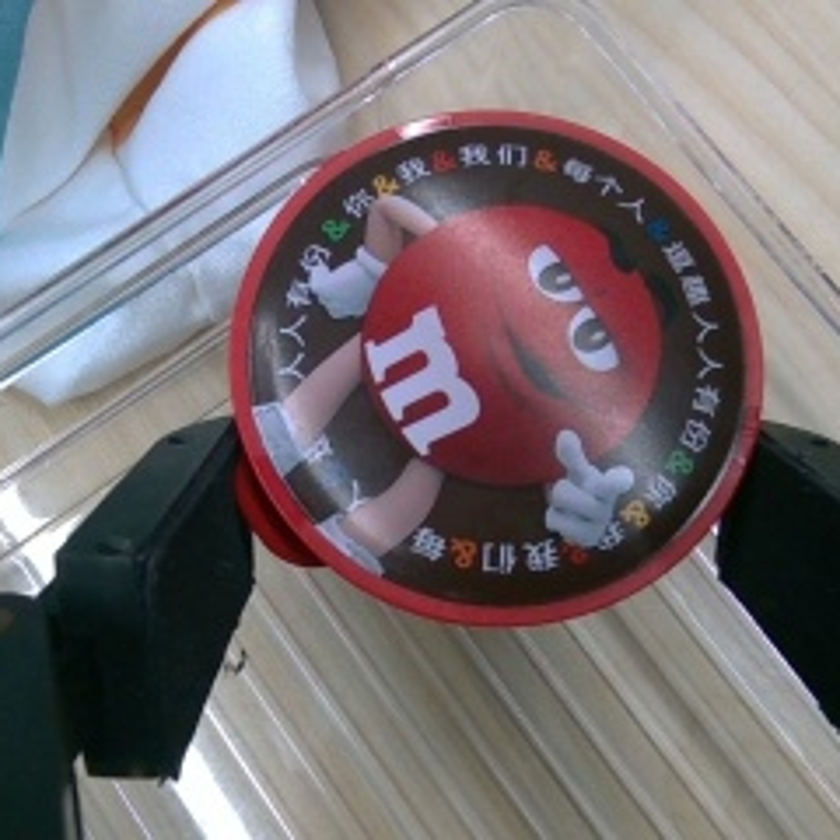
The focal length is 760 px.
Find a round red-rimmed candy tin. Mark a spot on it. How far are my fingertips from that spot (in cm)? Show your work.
Where the fingertips would meet: at (478, 463), depth ≈ 11.2 cm
Round red-rimmed candy tin: at (498, 334), depth ≈ 7.8 cm
Forward = object depth - fingertip depth = 7.8 - 11.2 = -3.4 cm
Right of the fingertips ≈ -0.1 cm
Down from the fingertips ≈ -1.5 cm
Total distance = √(forward² + right² + down²) = √((-3.4)² + (-0.1)² + (-1.5)²) = 3.7 cm
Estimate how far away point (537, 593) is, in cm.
7.5
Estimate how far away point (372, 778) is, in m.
0.156
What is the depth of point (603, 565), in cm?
7.6
